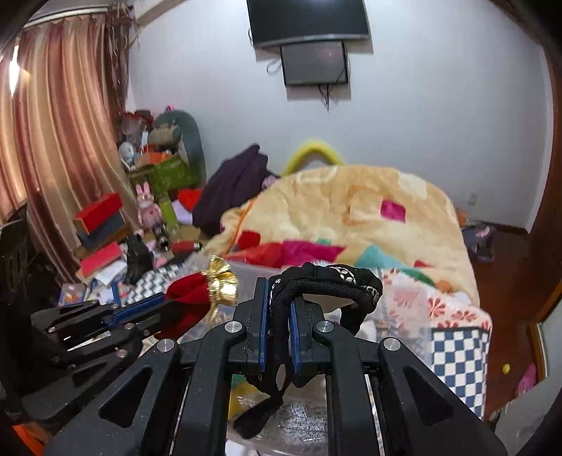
1. closest to cam between the black pouch @ column 330, row 277 and point column 412, row 292?
black pouch @ column 330, row 277
2. From the viewpoint of this shot, is the heaped cream blanket @ column 351, row 210 under 50 centimeters away?
nope
3. i need the depth for point column 353, row 103
I need it in cm. Roughly is fine. Just the number.
113
4. Find the depth of point column 398, row 131. I need it in cm. Roughly is fine. Just the number.
113
5. Give an estimate of the distance between the heaped cream blanket @ column 351, row 210 and the black pouch @ column 330, row 277. I need it in cm. Roughly is fine. Just the number.
55
6. Measure how far point column 412, row 292 and point column 199, row 82 are from each other. I need it in cm. Roughly is fine. Just the number.
181
